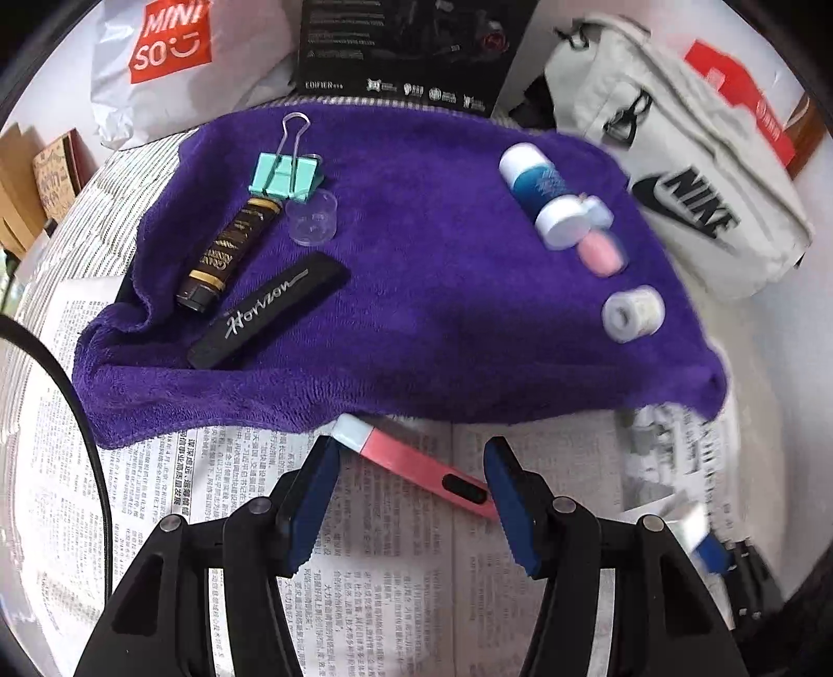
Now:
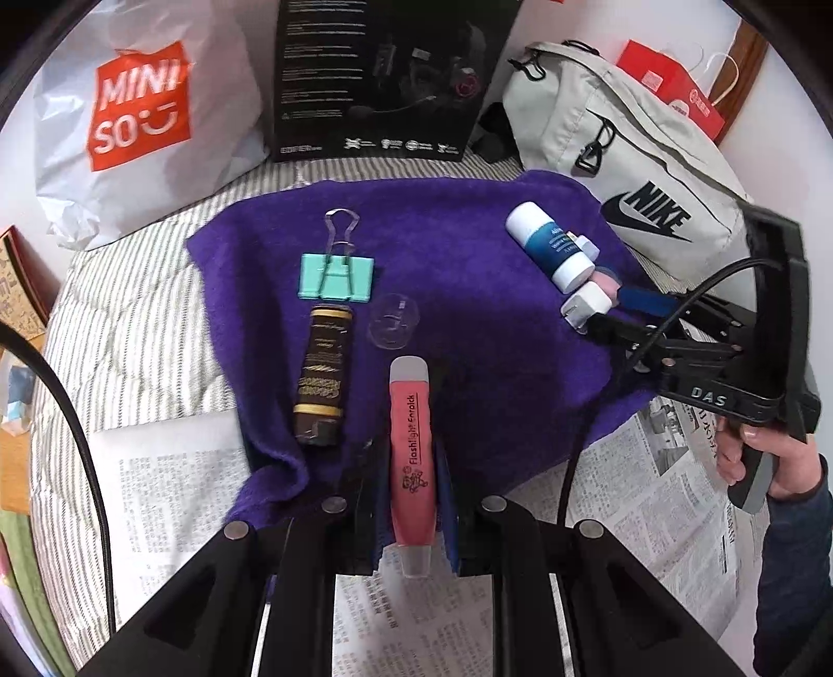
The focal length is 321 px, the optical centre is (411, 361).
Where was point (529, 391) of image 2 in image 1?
[447, 326]
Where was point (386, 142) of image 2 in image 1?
[407, 87]
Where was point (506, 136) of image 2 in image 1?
[546, 106]
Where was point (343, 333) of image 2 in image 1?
[260, 219]
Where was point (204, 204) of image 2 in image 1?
hidden
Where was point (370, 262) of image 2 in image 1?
[314, 164]
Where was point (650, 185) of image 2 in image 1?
[692, 173]
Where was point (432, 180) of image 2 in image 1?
[426, 113]
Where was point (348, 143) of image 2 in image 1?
[369, 85]
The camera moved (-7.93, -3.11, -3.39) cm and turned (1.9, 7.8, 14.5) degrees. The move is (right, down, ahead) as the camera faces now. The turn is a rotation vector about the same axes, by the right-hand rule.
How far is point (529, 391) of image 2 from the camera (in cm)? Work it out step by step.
Same point in image 1: (447, 326)
Lens distortion: small
Corrected for the turn = (447, 326) rotated by (-1.9, -7.8, -14.5) degrees = (395, 334)
Parallax in x = 395 − 529 = -134 px
Pixels from centre = 395 − 411 = -16 px
Depth = (focal length × move right − pixels from centre × move ahead) ÷ parallax = (321 × (-7.93) − (-16) × (-3.39)) ÷ (-134) = (-2545.53 − 54.24) ÷ (-134) = -2599.77 ÷ (-134) = 19.4 cm
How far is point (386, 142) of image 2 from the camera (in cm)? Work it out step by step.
Same point in image 1: (407, 87)
Lens distortion: too large to triangulate
Estimated depth ≈ 27.2 cm
